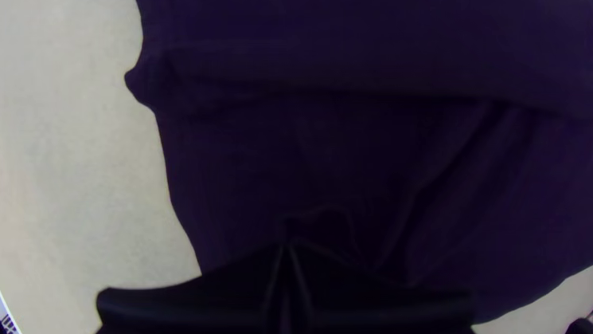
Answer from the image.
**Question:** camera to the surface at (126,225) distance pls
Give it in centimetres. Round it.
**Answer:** 13 cm

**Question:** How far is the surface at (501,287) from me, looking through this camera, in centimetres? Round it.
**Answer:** 14 cm

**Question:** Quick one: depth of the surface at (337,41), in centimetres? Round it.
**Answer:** 11 cm

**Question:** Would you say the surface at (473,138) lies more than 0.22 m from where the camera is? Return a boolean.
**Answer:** false

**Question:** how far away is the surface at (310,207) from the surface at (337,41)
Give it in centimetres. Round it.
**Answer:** 8 cm

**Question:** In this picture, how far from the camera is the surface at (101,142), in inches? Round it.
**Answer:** 5 in

